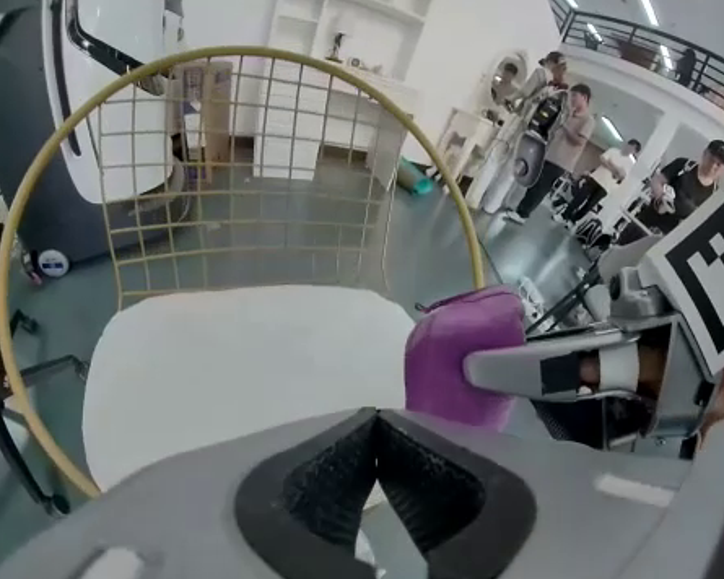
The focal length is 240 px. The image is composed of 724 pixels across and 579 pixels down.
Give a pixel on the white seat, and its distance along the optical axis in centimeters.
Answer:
(239, 370), 25.5 centimeters

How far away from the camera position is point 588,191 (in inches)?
104.42

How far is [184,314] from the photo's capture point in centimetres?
26.7

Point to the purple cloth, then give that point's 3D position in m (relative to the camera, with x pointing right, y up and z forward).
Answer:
(457,360), at (0.067, -0.050, 0.160)

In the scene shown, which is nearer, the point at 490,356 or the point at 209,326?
the point at 490,356

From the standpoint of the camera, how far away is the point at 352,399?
268 millimetres

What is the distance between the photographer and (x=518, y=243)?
75.28 inches

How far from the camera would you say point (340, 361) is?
0.295 meters

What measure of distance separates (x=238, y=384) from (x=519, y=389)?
0.859 feet

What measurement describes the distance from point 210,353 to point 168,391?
2.45 inches

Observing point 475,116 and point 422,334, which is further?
point 475,116

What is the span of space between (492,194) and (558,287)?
98.2cm

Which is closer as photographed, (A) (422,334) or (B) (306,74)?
(A) (422,334)

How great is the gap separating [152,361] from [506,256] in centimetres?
199.5

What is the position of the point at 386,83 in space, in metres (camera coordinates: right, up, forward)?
(0.137, 1.233, 1.207)

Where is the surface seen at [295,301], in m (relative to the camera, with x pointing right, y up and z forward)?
(-0.093, -0.017, 0.337)

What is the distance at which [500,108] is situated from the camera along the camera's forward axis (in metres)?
1.882

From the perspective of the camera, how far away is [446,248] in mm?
1498

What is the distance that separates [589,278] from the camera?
2.602ft
